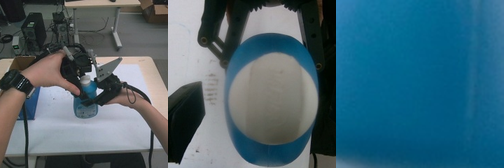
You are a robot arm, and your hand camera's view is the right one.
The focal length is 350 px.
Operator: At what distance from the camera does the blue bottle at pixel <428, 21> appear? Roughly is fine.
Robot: About 4 cm.
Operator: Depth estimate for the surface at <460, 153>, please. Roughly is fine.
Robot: Estimated at 5 cm.
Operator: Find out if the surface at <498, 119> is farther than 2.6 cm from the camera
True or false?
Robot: true
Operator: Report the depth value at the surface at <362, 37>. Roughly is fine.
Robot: I'd estimate 4 cm.
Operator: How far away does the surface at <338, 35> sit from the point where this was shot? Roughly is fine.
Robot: Somewhere near 4 cm.
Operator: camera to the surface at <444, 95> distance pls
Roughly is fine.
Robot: Estimated at 5 cm.
